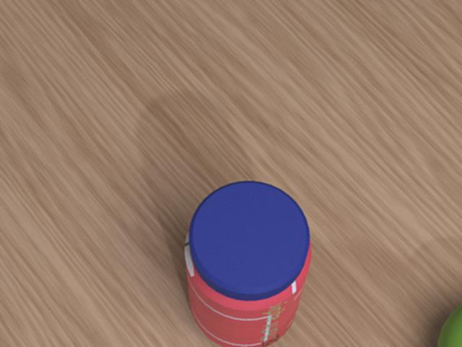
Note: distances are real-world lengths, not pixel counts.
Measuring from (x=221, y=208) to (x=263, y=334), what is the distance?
83 millimetres

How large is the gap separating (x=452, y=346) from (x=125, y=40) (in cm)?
29.0

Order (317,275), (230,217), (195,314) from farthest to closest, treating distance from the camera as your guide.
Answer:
(317,275) → (195,314) → (230,217)

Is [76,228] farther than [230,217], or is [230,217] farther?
[76,228]

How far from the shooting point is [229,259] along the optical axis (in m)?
0.396

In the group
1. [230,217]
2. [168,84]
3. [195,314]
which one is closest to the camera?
[230,217]

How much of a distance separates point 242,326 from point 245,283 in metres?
0.048

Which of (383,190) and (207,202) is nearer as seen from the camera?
(207,202)

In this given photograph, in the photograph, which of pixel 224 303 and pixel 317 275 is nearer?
pixel 224 303

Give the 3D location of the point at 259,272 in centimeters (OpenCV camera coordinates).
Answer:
(1.3, 4.6, 39.3)

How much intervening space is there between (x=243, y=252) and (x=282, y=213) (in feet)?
0.090

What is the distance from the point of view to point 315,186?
528 millimetres

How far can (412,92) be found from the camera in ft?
1.831

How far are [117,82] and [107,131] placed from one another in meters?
0.036

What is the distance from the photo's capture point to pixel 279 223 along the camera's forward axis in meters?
0.404

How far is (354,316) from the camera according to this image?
0.492 metres

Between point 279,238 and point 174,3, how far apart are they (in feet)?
0.805

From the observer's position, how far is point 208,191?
52.5cm

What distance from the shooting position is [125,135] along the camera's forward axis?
1.777ft

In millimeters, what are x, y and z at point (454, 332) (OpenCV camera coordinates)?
(116, 83, 441)

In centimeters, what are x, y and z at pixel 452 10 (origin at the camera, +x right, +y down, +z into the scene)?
(15.3, -11.2, 58.7)

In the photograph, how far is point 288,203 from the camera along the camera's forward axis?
409 millimetres

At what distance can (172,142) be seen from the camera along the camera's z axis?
54.0cm
